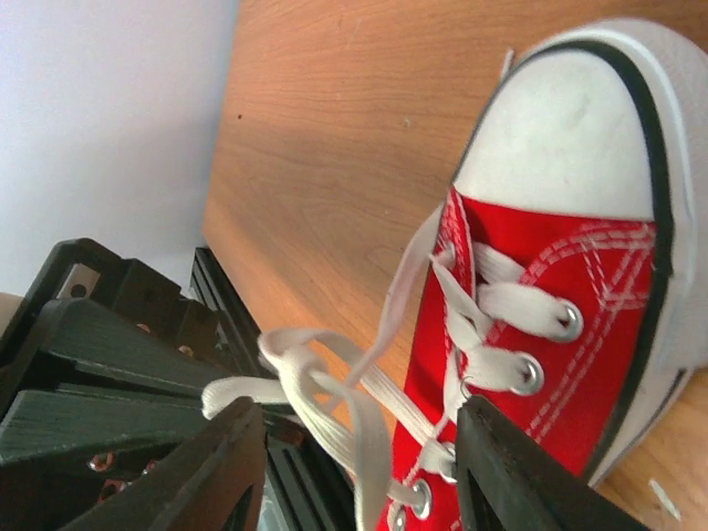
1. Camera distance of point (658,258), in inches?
3.5 in
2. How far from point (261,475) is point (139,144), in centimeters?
65.6 cm
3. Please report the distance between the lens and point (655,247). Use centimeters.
9.0 cm
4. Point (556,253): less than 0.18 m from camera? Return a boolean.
true
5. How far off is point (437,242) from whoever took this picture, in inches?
5.8 in
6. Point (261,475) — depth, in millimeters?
90 mm
